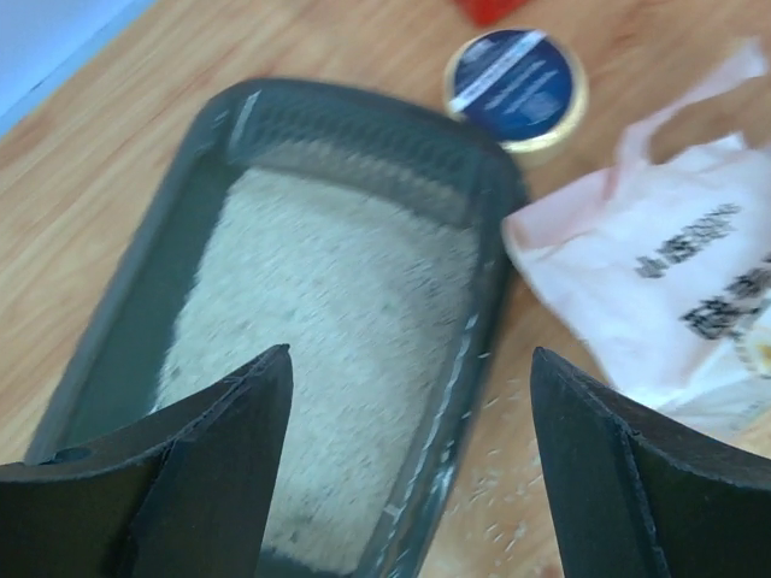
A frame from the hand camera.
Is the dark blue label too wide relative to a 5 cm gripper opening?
yes

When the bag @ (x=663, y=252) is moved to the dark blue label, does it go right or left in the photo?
left

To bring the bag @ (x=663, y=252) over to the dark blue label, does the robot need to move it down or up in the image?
up

